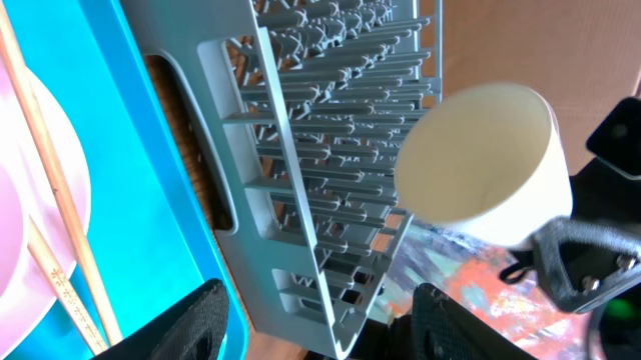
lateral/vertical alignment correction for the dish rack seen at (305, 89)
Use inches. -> Left 0.4 in, up 1.0 in.
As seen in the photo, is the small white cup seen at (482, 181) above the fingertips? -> Yes.
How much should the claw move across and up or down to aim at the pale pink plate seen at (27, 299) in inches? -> Left 5.9 in, down 2.2 in.
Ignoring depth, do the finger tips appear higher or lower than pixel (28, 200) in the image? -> Lower.
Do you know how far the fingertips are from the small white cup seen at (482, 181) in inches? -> Around 3.8 in.
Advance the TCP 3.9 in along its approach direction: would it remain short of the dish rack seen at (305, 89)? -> Yes.
